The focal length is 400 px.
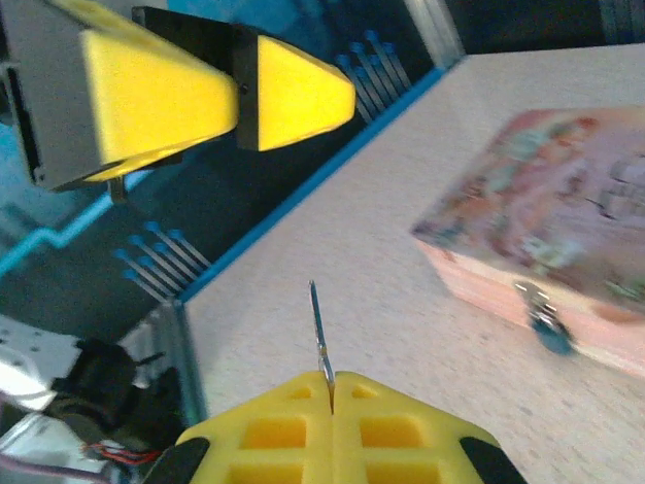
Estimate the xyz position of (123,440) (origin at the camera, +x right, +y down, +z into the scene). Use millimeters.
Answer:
(-221, 220, 444)

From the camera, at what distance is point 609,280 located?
0.229m

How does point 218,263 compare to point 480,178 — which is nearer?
point 480,178

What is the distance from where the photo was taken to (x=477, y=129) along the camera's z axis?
1.886 ft

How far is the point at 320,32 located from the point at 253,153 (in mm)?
250

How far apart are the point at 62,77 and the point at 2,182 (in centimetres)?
65.9

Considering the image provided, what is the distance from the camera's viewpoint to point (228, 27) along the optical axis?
20.4 centimetres

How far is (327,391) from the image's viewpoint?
8.0 cm

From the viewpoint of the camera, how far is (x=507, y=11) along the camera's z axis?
66.0cm

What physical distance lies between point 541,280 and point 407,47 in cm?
68.7

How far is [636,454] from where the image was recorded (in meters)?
0.237

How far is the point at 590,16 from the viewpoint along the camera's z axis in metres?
0.553

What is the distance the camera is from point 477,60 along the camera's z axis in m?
0.736

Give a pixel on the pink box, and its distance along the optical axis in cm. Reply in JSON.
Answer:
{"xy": [573, 209], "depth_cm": 27.8}

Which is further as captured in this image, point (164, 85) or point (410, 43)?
point (410, 43)

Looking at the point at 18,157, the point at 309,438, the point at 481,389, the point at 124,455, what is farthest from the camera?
the point at 18,157

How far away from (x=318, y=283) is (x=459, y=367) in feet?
0.773

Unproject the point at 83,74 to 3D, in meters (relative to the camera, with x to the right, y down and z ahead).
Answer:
(-0.064, -0.045, 0.107)
